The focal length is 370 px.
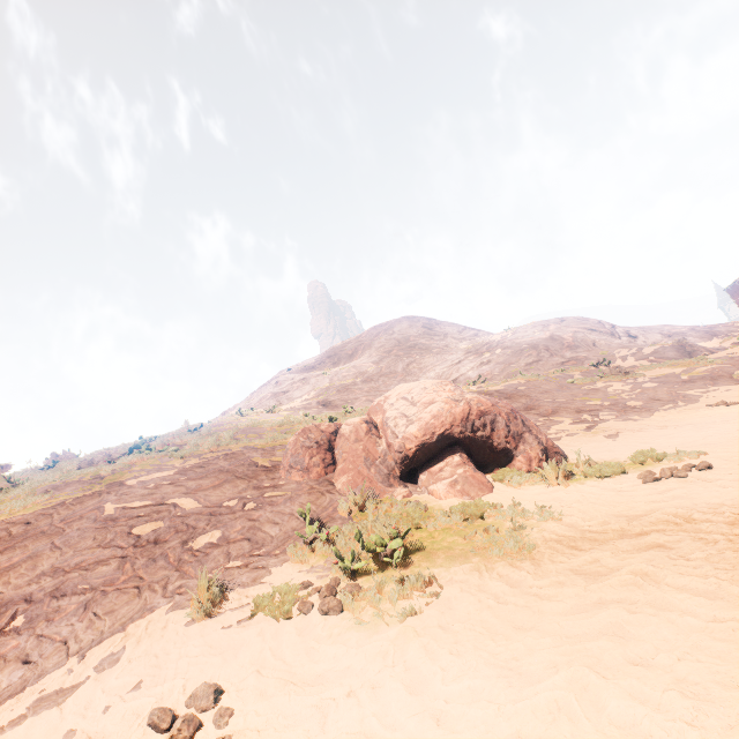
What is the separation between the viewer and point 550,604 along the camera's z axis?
2879mm

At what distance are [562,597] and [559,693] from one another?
1117mm

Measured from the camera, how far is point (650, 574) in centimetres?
289

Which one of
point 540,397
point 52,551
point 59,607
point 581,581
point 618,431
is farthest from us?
point 540,397

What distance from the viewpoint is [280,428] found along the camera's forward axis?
1470cm

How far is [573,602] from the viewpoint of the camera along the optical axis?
2.84m

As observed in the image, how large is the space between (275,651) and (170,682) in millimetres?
905

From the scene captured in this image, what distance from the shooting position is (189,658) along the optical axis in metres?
3.44

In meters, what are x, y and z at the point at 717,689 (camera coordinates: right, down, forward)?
(1.57, 1.45, 1.67)

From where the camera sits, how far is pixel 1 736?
3031 millimetres

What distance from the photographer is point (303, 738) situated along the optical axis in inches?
89.4

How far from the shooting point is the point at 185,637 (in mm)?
3814

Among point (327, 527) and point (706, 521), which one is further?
point (327, 527)

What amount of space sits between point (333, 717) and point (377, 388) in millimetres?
25404

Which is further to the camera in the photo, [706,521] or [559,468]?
[559,468]

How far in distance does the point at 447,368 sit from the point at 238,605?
81.3ft

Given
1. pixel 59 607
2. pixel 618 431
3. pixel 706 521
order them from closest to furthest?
pixel 706 521
pixel 59 607
pixel 618 431

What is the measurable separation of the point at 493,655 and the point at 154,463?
9063mm

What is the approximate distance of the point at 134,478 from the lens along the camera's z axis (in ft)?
27.0

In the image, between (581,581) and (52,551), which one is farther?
(52,551)

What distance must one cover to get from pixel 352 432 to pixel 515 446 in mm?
3221

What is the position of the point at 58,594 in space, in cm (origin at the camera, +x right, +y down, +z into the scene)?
(-400, 289, 475)

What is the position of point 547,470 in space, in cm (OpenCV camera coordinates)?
(282, 160, 584)
